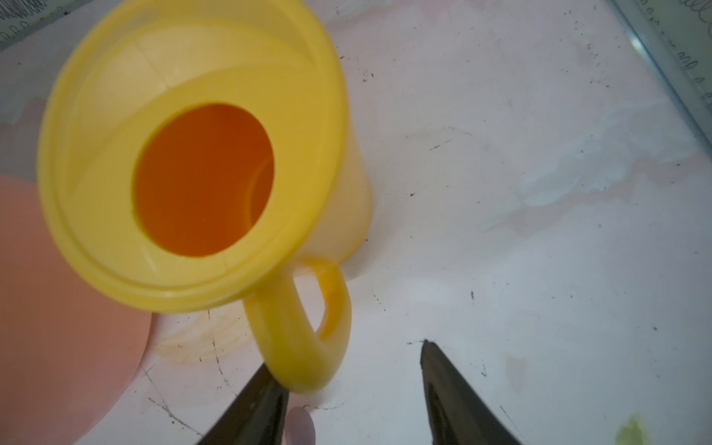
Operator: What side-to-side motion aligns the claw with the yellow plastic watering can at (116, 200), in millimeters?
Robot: 67 millimeters left.
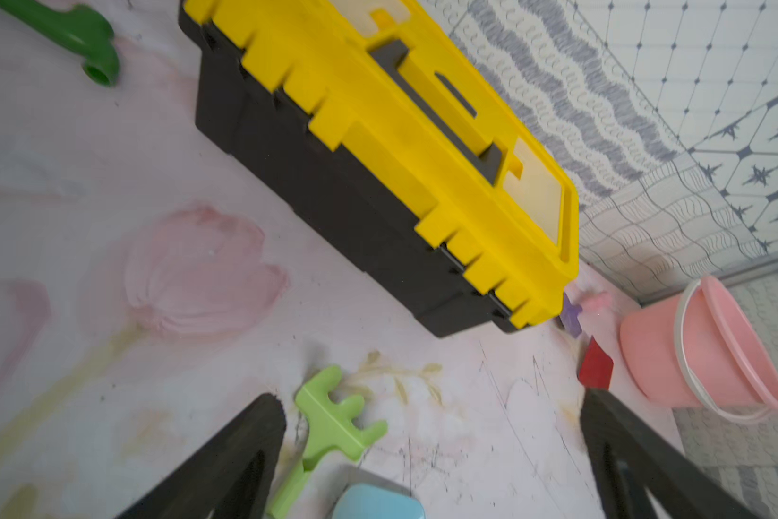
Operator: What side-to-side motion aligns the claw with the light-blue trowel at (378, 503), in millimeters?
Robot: 42 millimeters left.
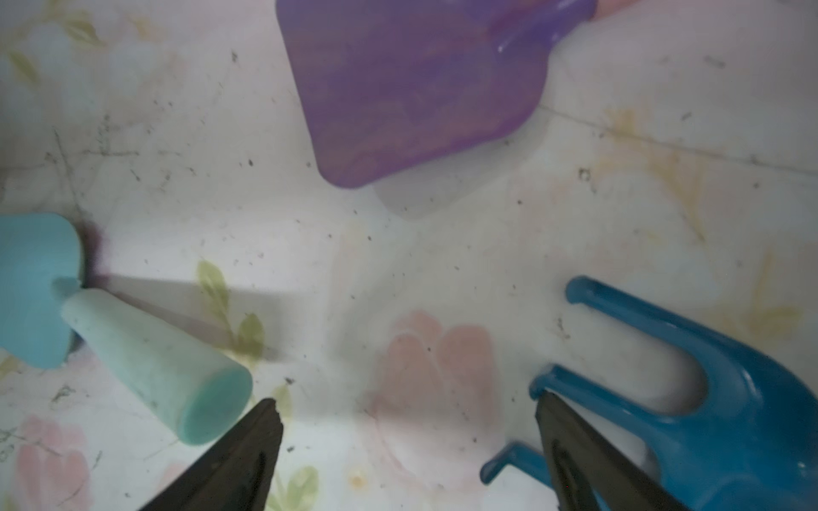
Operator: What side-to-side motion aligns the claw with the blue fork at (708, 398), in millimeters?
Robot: 100 millimeters right.
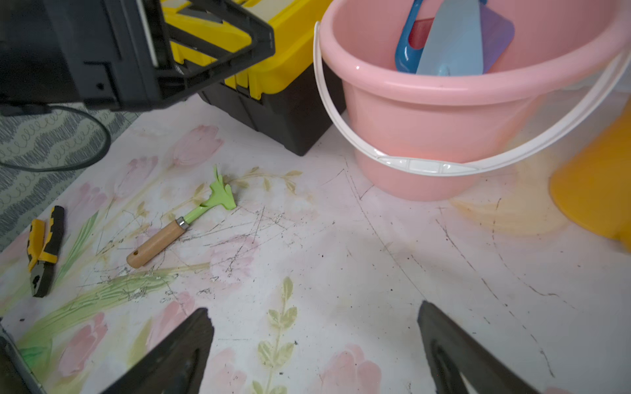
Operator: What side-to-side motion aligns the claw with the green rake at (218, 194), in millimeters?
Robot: 155 millimeters left.
